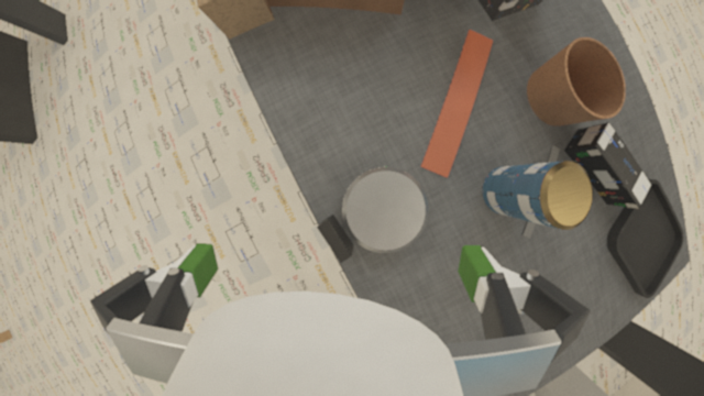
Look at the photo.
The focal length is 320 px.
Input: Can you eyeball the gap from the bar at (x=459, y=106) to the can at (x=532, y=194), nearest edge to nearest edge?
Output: 4.1 cm
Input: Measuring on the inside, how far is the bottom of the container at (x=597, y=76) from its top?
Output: 9.0 cm
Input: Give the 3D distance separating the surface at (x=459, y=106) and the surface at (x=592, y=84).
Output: 17.1 cm
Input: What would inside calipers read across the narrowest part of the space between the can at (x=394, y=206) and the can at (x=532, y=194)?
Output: 6.8 cm
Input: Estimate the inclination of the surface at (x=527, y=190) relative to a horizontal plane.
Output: 90 deg
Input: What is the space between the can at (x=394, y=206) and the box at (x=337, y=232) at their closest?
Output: 0.6 cm
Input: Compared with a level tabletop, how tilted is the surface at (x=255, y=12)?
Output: 90 deg
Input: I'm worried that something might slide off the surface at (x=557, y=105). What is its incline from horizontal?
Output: 87 deg
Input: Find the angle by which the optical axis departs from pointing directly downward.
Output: 4 deg
